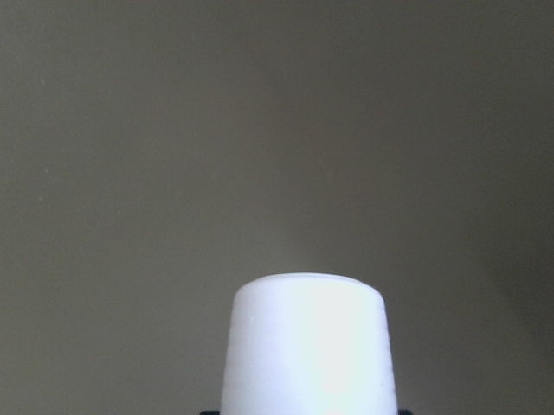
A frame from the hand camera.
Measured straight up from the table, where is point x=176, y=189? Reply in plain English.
It's 0.0 cm up.

